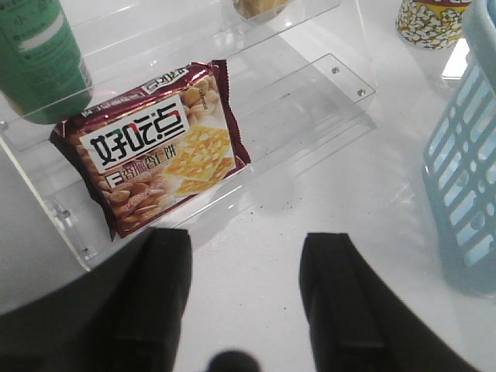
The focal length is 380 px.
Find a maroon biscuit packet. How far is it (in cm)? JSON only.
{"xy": [147, 149], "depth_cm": 30.3}
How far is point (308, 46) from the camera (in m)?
0.52
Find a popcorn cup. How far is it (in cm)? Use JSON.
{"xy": [429, 23], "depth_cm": 48.7}
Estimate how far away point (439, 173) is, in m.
0.37
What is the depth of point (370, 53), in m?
0.51
